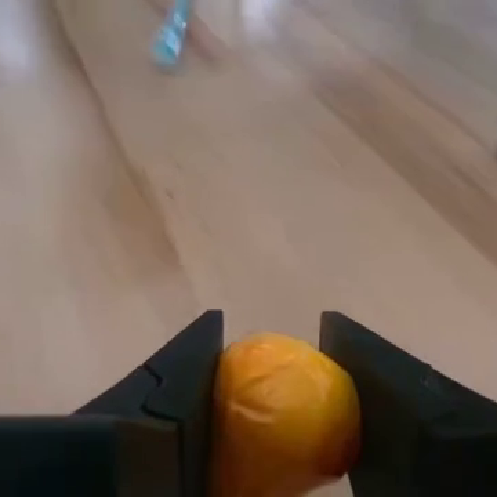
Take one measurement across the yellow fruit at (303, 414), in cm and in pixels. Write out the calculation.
Real size: about 2.5 cm
Endpoints: (213, 414), (359, 414)
Size in the image = 359 - 213 = 146 px
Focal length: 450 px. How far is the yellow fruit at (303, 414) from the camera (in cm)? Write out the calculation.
Distance = focal length * real size / size in the image = 450 * 2.5 / 146 = 7.7 cm
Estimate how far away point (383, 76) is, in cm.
26.5
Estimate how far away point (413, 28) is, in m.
0.298
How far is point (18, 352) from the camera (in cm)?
17.0
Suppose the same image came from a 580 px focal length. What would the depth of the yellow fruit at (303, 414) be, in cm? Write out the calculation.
Distance = focal length * real size / size in the image = 580 * 2.5 / 146 = 9.9 cm
